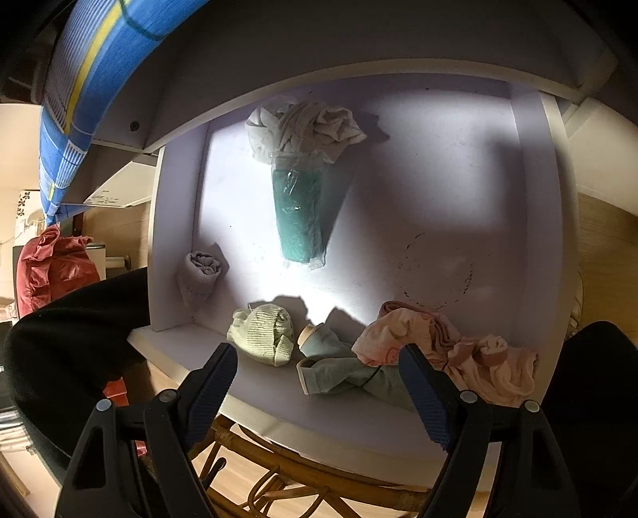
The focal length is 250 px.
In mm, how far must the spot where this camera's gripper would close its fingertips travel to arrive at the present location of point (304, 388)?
87

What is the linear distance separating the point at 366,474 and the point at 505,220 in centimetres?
23.1

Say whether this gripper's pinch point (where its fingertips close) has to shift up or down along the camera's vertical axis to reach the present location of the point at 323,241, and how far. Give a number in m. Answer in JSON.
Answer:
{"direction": "up", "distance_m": 0.070}

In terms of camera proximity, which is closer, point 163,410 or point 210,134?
point 163,410

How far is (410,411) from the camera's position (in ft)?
0.579

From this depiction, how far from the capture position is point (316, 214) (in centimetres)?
21.9

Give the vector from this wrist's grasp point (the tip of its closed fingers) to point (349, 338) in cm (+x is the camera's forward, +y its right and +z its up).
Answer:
(10.7, 3.1, -2.6)

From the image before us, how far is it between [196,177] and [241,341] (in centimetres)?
25.7

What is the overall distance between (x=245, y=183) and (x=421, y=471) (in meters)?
0.340

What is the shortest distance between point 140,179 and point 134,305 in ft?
0.775

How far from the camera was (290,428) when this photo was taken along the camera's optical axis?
161 mm

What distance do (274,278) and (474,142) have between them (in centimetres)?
25.6

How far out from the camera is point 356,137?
18.4 centimetres

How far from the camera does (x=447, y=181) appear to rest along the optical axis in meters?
0.185

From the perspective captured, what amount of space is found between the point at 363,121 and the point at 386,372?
0.799 feet

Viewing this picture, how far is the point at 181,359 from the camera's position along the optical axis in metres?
0.240

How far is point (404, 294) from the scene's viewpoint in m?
0.211

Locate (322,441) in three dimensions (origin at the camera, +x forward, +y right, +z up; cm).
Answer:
(14.9, 0.4, -12.2)

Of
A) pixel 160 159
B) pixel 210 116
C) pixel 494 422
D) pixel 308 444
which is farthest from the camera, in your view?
pixel 160 159

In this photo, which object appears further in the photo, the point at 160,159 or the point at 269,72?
the point at 160,159

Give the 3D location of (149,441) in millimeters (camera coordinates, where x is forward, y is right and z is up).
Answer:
(46, -48, -48)

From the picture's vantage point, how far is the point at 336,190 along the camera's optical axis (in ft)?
0.761

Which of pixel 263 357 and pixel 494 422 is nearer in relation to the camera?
pixel 494 422

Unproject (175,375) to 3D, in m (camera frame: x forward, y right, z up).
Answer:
(0.216, -0.153, -0.109)

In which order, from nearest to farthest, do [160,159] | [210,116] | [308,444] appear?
[308,444], [210,116], [160,159]

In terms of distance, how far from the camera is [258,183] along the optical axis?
10.79 inches

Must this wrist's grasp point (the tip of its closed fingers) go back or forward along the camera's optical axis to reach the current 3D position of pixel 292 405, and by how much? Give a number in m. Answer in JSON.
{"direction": "forward", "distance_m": 0.059}
